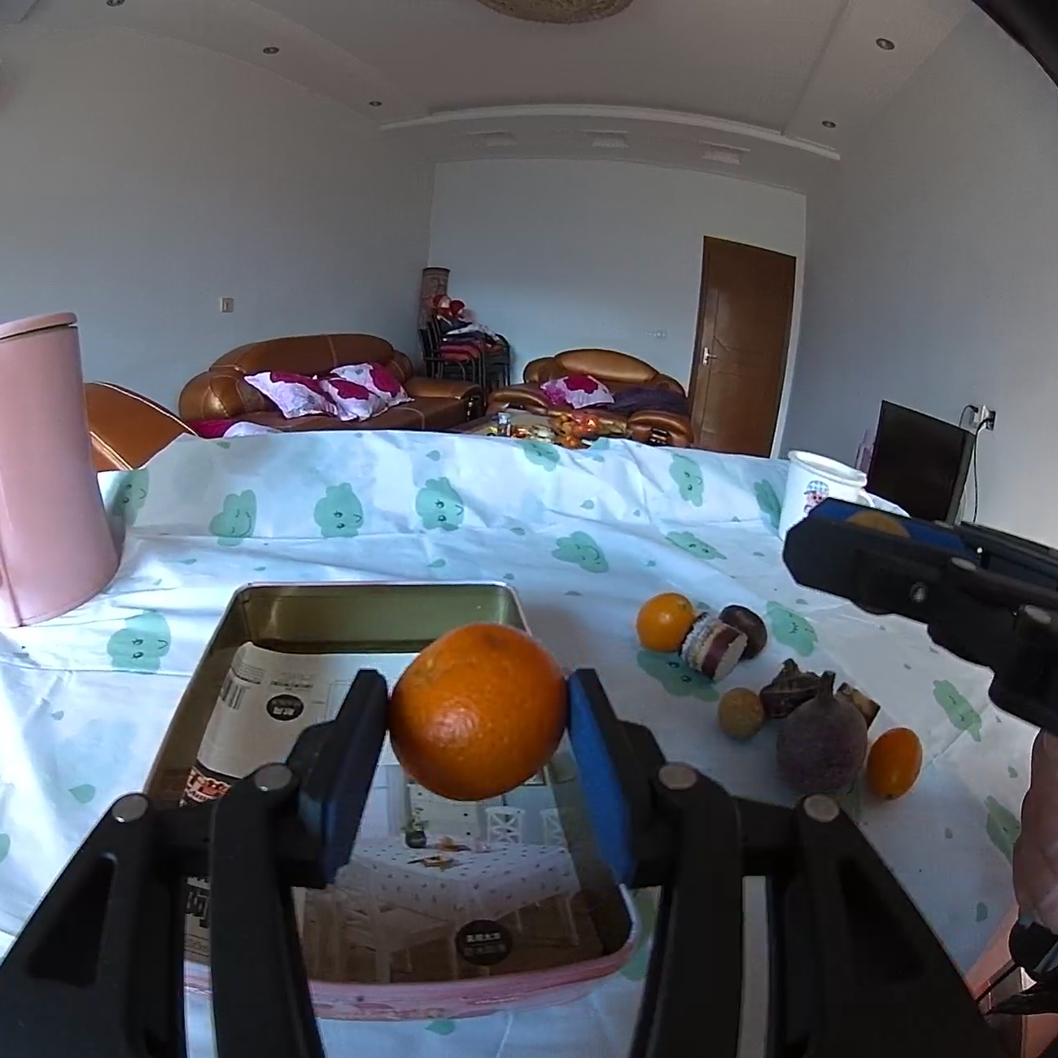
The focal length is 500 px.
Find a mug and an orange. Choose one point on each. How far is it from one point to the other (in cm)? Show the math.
Mug: at (817, 479), depth ≈ 42.5 cm
Orange: at (478, 706), depth ≈ 10.3 cm
Gap in the image plane ≈ 37.2 cm
Depth gap = 42.5 - 10.3 = 32.2 cm
Distance = sqrt(gap in the image plane^2 + depth gap^2) = sqrt(37.2^2 + 32.2^2) = 49.2 cm
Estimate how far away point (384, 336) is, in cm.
397.8
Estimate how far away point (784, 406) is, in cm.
370.8
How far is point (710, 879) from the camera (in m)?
0.053
